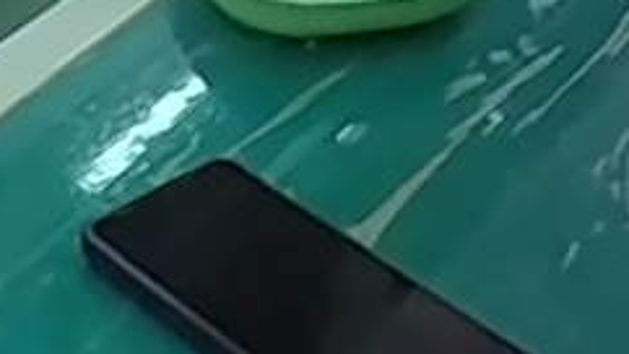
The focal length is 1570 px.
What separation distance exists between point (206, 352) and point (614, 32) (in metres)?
0.31

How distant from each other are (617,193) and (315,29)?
163 mm

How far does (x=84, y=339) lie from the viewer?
544 mm

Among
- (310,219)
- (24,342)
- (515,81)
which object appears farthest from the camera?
(515,81)

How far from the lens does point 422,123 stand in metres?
0.68

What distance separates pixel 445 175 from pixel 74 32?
19.9cm

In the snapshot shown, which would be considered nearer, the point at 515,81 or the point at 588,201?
the point at 588,201

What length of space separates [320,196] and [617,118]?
161 mm

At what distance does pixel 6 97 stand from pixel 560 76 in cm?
24.8

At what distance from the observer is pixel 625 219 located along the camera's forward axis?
63.6 cm

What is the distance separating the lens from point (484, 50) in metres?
0.74

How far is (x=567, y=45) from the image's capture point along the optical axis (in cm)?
73.5

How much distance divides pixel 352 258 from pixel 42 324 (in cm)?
11.9

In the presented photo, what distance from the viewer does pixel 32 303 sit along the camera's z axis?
555 millimetres

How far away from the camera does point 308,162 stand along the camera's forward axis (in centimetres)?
64.2

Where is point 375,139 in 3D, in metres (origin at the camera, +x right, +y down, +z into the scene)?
(0.026, -0.016, 0.667)

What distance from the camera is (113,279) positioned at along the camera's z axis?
568 mm

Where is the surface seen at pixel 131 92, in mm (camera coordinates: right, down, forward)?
(-80, -37, 684)

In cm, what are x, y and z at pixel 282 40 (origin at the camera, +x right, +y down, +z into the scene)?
(-1.5, -6.5, 74.1)

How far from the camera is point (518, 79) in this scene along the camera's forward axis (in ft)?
2.34

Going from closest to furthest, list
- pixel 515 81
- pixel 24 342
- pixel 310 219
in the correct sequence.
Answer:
pixel 24 342 → pixel 310 219 → pixel 515 81

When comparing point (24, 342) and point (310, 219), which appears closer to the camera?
point (24, 342)
